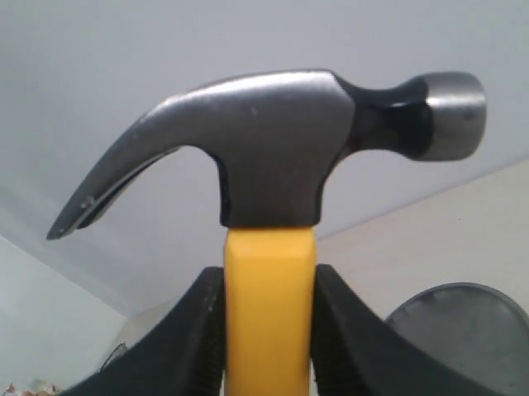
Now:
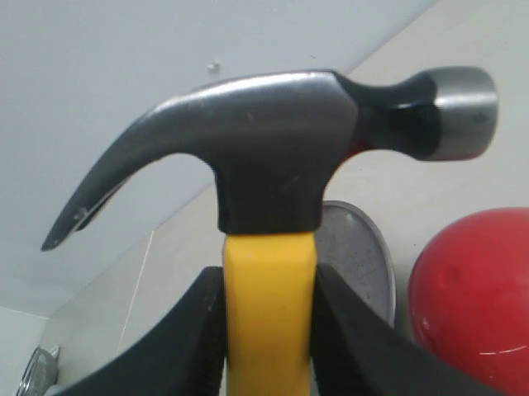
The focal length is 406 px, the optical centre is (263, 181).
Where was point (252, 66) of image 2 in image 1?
hidden
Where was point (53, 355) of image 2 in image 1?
hidden
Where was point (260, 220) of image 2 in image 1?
moved
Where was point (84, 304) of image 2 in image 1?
hidden
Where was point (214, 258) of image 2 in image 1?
hidden
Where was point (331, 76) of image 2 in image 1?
moved
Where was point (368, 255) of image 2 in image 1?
[516, 345]
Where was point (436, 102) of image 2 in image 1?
moved
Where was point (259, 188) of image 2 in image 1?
moved
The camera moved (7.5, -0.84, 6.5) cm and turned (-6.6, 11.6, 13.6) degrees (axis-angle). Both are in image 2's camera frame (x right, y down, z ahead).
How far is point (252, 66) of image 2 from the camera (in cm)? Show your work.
Same point in image 1: hidden, so can't triangulate
Depth by eye: about 51.0 cm
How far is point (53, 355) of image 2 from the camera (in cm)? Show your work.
Same point in image 1: hidden, so can't triangulate
Depth by eye: about 133.5 cm
